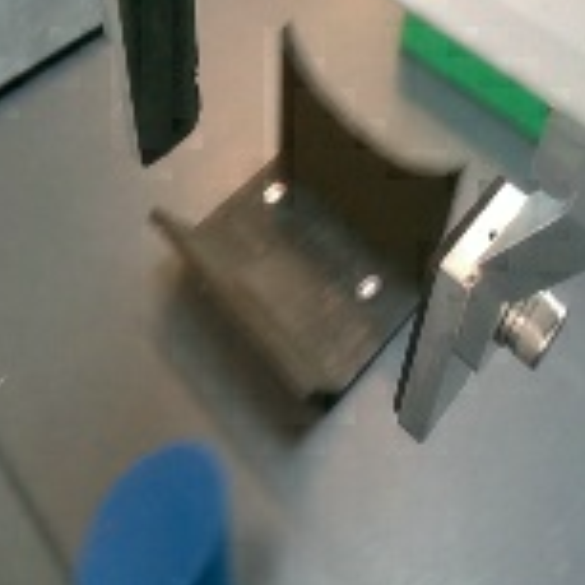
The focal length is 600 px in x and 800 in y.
Range to the dark fixture located at (330, 246) (centimetres)?
35.6 cm.
Estimate depth: the point at (63, 284). (in centimetres)
34.5 cm.
Which of the point at (334, 269) and the point at (128, 433) is at the front, depth-wise?
The point at (128, 433).
Now find how far the dark fixture located at (330, 246) is from the point at (124, 437). (in centimetres)
14.4 cm.
Between the point at (235, 556) and the point at (250, 212), which is further from where the shot was taken?
The point at (250, 212).
